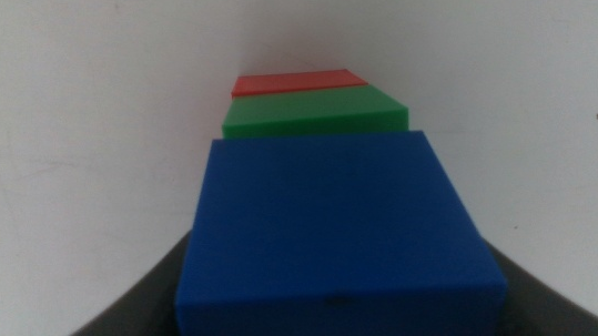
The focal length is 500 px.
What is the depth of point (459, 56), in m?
0.240
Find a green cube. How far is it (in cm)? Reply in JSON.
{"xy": [315, 113], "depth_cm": 16.7}
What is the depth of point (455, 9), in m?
0.236
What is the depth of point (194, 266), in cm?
9.5
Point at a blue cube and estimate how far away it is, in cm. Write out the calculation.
Pixel: (338, 231)
Opposite edges: (191, 233), (477, 233)
Span in the image = 477 - 191 = 286 px
True span ≈ 6.0 cm
Depth = focal length · true span / span in the image = 500 · 6.0 / 286 = 10.5 cm
